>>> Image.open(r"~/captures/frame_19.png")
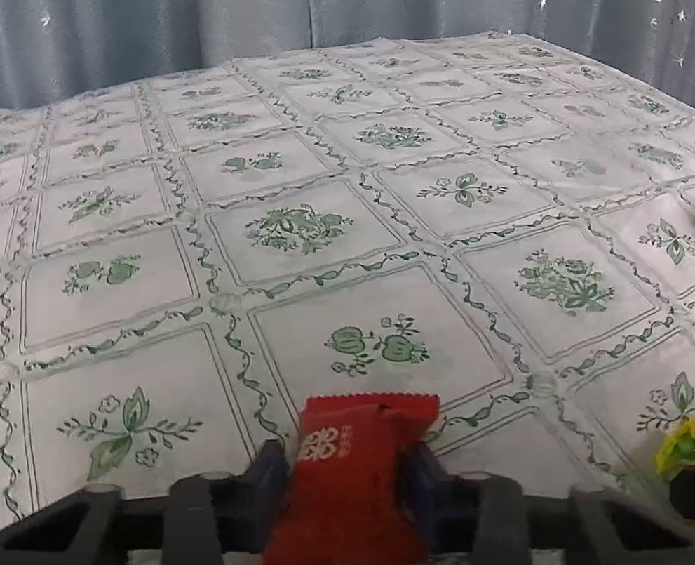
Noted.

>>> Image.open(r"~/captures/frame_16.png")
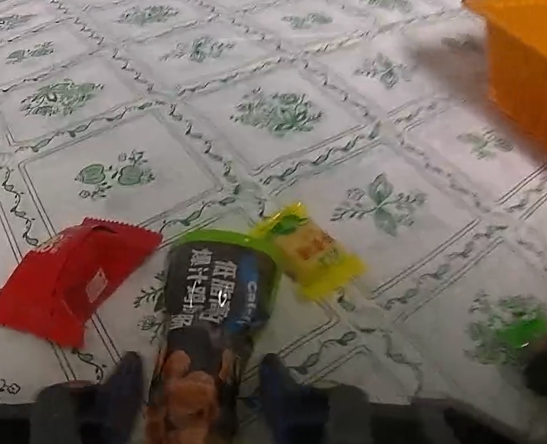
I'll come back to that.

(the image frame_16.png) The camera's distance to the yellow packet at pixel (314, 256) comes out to 20 centimetres.
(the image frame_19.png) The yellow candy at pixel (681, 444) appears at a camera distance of 15 centimetres.
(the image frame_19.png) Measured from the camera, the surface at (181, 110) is 41 centimetres away.
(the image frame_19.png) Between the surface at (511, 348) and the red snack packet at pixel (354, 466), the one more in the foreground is the red snack packet at pixel (354, 466).
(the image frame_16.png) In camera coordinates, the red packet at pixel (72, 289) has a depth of 17 centimetres.
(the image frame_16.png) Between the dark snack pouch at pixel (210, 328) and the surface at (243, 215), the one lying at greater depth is the surface at (243, 215).
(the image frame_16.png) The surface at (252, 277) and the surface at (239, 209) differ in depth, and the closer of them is the surface at (252, 277).
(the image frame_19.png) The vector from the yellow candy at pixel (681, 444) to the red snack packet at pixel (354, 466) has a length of 12 centimetres.
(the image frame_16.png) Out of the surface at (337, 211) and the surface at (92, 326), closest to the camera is the surface at (92, 326).
